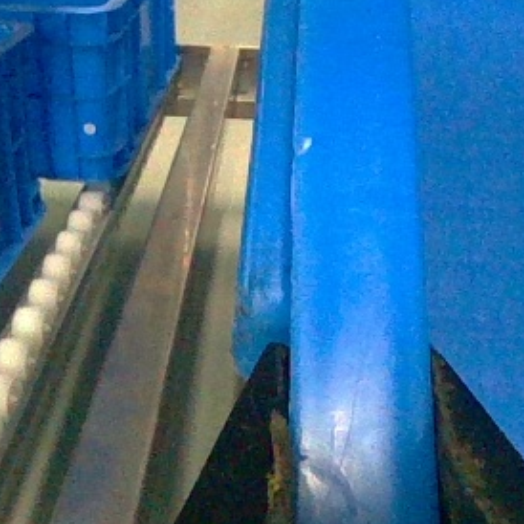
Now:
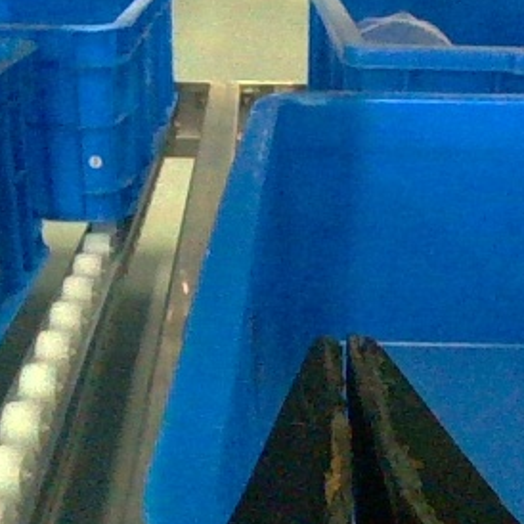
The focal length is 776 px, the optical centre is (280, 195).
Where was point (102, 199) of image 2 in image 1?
[96, 162]
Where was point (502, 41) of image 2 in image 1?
hidden
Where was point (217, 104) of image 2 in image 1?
[215, 68]
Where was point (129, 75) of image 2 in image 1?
[121, 50]
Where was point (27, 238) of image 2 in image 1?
[25, 198]
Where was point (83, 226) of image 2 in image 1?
[79, 185]
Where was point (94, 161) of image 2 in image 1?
[88, 128]
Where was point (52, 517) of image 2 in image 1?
[37, 434]
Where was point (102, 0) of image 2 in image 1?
out of view
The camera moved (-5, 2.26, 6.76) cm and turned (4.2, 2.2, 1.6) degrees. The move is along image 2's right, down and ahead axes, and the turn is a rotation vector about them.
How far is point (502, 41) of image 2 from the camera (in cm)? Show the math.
Match in image 1: hidden, so can't triangulate
Depth ≈ 98.1 cm
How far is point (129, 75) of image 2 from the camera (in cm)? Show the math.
Match in image 1: (121, 50)
Lens distortion: small
Corrected for the turn = (121, 50) rotated by (-4.2, -2.2, -1.6) degrees = (88, 112)
Shift in x = 88 − 129 = -41 px
Pixels from centre = 88 − 280 = -192 px
Depth = (focal length × move right − pixels from centre × move ahead) / shift = (776 × (-5) − (-192) × 6.76) / (-41) = (-3880 − (-1297.92)) / (-41) = -2582.08 / (-41) = 63.0 cm
